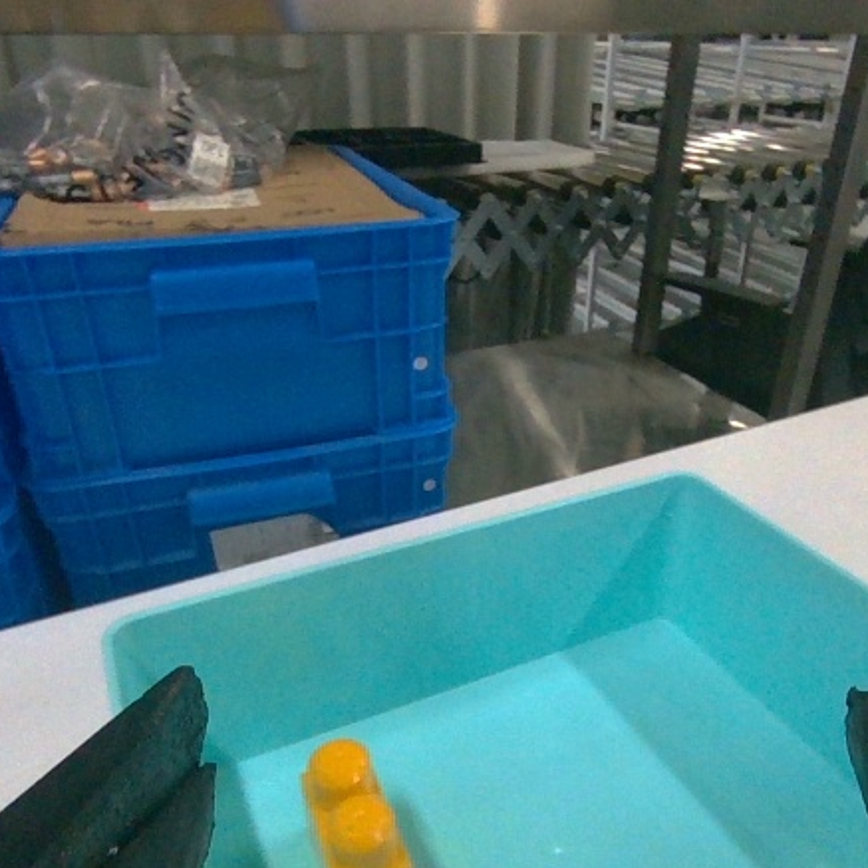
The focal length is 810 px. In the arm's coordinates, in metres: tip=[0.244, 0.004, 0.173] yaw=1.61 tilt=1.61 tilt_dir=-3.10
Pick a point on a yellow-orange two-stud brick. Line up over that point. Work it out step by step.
Yellow-orange two-stud brick: pixel (360, 865)
Where the gripper would land: below the image
Gap right in the image ≈ -0.049 m
Gap up in the image ≈ 0.120 m
Image right, in the arm's axes = (cos(yaw), sin(yaw)) = (cos(1.61), sin(1.61)) = (-0.039, 0.999)
Image up, in the arm's axes = (-sin(yaw), cos(yaw)) = (-0.999, -0.039)
Move = gap right · image right + gap up · image up = -0.049 · (-0.039, 0.999) + 0.120 · (-0.999, -0.039) = (-0.118, -0.054) m
Goal = tip + move = (0.244, 0.004) + (-0.118, -0.054) = (0.126, -0.050) m
Length of the move = √((-0.118)² + (-0.054)²) = 0.130 m
Lined up to begin with (within 0.02 m)? 0.130 ≥ 0.02, so no
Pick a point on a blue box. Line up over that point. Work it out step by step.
Blue box: pixel (469, 577)
Where the gripper would land: below the image
Gap right in the image ≈ -0.008 m
Gap up in the image ≈ 0.270 m
Image right, in the arm's axes = (cos(yaw), sin(yaw)) = (cos(1.61), sin(1.61)) = (-0.039, 0.999)
Image up, in the arm's axes = (-sin(yaw), cos(yaw)) = (-0.999, -0.039)
Move = gap right · image right + gap up · image up = -0.008 · (-0.039, 0.999) + 0.270 · (-0.999, -0.039) = (-0.269, -0.019) m
Goal = tip + move = (0.244, 0.004) + (-0.269, -0.019) = (-0.025, -0.015) m
Length of the move = √((-0.269)² + (-0.019)²) = 0.270 m
Lined up to begin with (within 0.02 m)? 0.270 ≥ 0.02, so no
